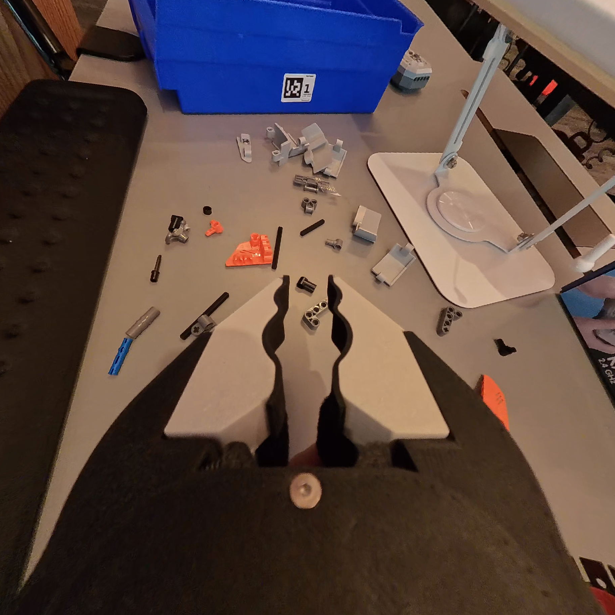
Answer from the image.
Operator: Work out how far the surface at (15,590) is from the camera's viewpoint. Measure in cm.
Robot: 12.2cm
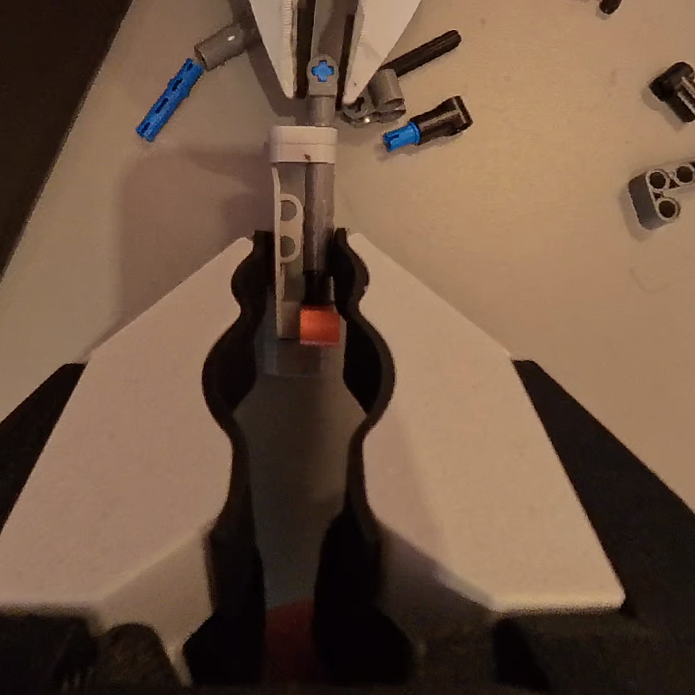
Operator: Work out how far the surface at (239,388) is from the camera's viewpoint. Measure in cm.
Robot: 10.5cm
